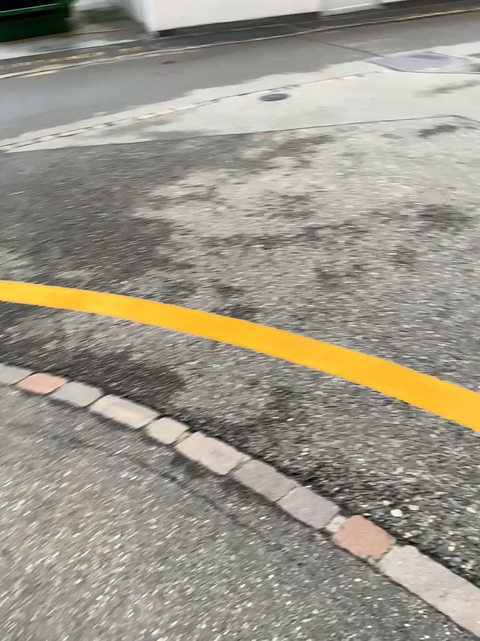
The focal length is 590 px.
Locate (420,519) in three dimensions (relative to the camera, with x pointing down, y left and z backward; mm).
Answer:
(506, -459, -1511)

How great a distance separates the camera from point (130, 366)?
87.1 inches

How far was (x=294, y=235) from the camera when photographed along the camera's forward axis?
9.96ft

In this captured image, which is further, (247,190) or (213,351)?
(247,190)

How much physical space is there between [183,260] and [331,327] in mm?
966

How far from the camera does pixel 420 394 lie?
189cm

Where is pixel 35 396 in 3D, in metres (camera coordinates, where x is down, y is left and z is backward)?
(0.27, 0.72, -2.08)

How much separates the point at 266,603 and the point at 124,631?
0.32 m

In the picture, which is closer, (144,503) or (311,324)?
(144,503)

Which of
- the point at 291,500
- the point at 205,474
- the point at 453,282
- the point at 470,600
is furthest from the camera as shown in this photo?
the point at 453,282

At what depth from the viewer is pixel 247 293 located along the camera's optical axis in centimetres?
258

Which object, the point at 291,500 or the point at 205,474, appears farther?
the point at 205,474

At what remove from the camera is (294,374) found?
2.07m

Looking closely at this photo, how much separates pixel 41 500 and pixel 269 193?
2.41 m

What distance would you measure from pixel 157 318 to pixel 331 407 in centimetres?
90

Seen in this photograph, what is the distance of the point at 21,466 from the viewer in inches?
70.6

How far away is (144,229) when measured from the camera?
131 inches

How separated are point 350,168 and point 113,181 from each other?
64.1 inches

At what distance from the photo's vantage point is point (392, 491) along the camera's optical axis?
1.59 m

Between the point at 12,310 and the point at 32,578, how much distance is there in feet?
4.85

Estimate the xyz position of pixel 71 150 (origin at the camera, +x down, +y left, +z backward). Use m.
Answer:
(-1.41, 1.40, -4.88)

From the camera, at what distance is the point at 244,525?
152 cm

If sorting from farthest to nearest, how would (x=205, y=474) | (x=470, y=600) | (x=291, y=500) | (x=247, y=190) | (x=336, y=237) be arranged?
(x=247, y=190) > (x=336, y=237) > (x=205, y=474) > (x=291, y=500) > (x=470, y=600)
